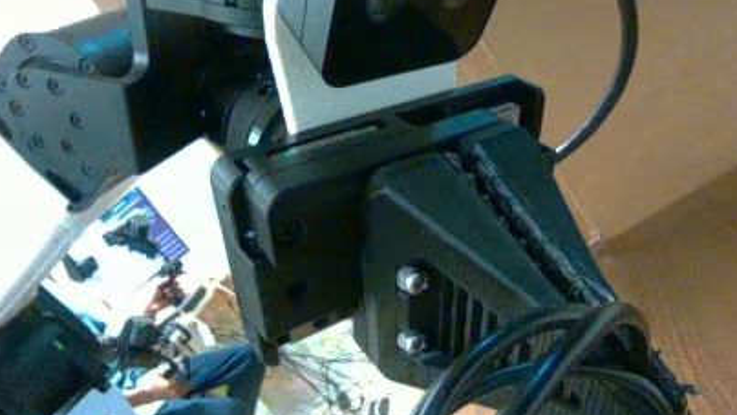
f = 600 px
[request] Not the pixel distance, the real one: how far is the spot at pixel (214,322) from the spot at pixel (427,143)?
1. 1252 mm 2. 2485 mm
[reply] 2.
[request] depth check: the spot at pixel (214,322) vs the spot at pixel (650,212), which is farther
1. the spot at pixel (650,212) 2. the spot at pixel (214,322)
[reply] 2.
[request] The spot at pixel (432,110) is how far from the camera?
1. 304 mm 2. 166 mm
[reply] 2.
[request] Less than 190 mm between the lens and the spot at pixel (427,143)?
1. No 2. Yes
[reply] 2.
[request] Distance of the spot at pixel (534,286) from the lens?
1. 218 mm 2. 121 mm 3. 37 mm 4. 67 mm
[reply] 2.
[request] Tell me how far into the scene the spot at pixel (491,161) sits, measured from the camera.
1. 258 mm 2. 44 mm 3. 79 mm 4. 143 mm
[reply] 4.
